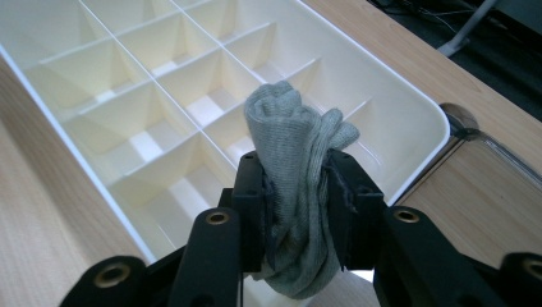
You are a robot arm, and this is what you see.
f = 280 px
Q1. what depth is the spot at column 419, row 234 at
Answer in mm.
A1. about 62mm

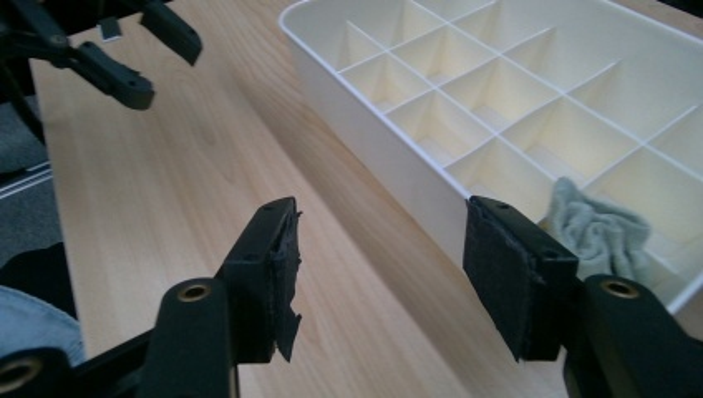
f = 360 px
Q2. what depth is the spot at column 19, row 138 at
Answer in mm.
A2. about 1186mm

